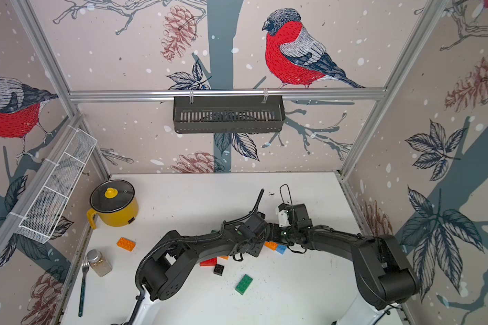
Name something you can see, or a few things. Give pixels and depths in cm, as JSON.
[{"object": "green lego brick", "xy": [242, 286], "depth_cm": 86.7}, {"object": "yellow pot with black lid", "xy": [114, 202], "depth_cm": 98.1}, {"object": "white wire mesh shelf", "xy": [59, 178], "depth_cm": 90.2}, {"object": "orange lego brick", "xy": [125, 244], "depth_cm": 97.2}, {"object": "black hanging wire basket", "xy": [211, 114], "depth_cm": 107.8}, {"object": "small glass spice jar", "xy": [97, 259], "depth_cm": 83.5}]
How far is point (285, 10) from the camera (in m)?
0.779
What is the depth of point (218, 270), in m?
0.897
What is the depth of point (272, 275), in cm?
90.4
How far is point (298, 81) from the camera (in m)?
0.934
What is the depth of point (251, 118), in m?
1.068
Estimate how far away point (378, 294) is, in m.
0.472
